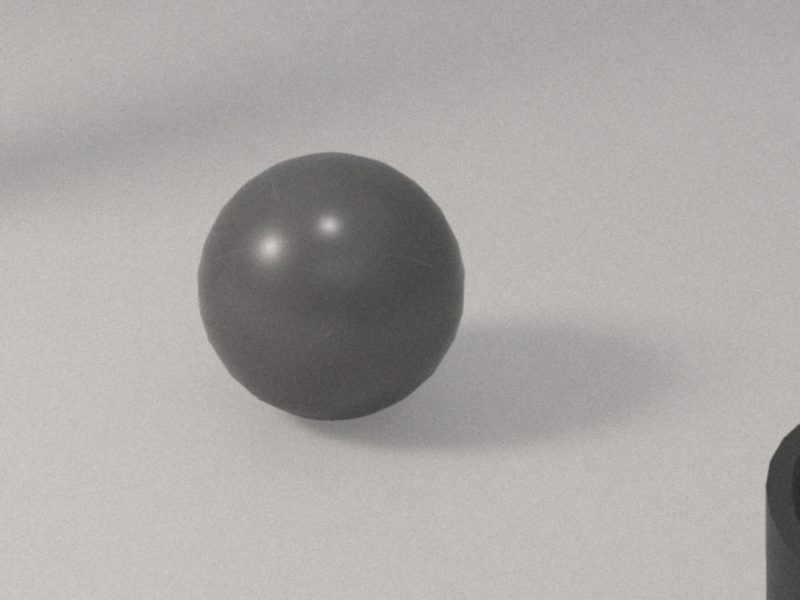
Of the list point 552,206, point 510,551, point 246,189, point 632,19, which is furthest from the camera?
point 632,19

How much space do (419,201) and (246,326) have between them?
0.170 feet

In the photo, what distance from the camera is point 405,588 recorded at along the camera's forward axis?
15.04 inches

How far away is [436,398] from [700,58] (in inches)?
12.94

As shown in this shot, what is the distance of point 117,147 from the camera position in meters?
0.63

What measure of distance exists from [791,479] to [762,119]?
47.0cm

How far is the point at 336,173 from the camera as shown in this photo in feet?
1.39

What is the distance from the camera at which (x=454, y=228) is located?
568mm

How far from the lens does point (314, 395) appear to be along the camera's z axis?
1.390 ft

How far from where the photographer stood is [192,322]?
501 millimetres

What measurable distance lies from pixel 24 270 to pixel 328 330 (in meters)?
0.15

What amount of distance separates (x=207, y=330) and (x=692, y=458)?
0.12m

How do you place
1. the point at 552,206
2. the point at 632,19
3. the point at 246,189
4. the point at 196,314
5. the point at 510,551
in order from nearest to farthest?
the point at 510,551, the point at 246,189, the point at 196,314, the point at 552,206, the point at 632,19

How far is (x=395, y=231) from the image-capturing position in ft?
1.37

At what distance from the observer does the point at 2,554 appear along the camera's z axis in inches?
15.41

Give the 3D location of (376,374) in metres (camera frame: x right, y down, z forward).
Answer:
(-0.006, 0.018, 0.421)

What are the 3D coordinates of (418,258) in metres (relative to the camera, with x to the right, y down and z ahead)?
(0.004, -0.010, 0.419)

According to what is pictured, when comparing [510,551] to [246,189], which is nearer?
[510,551]

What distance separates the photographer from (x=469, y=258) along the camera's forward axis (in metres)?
0.55

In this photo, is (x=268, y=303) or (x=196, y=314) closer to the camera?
(x=268, y=303)

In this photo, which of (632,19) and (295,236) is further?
(632,19)

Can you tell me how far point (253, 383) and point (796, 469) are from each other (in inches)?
8.76

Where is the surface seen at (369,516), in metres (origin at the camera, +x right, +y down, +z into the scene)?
(-0.007, 0.050, 0.408)
